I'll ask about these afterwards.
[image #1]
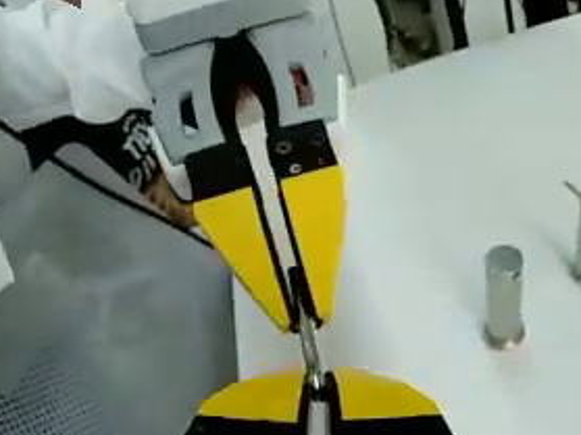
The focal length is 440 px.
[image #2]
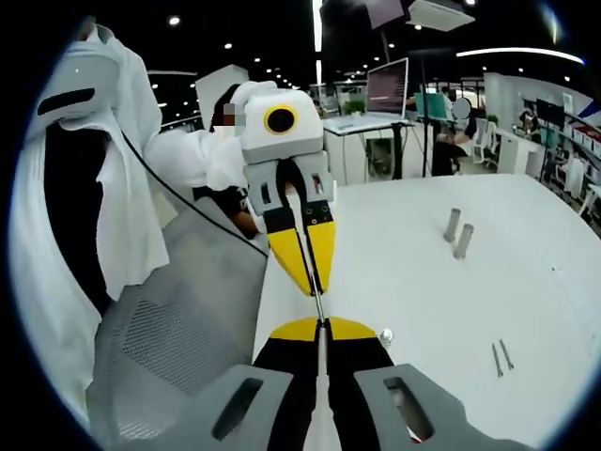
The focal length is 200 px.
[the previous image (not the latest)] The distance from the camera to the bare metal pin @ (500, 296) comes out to 0.200 meters.
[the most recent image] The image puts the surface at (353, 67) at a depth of 3.921 meters.
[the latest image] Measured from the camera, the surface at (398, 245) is 0.344 meters away.
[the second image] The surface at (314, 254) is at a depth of 0.132 meters.
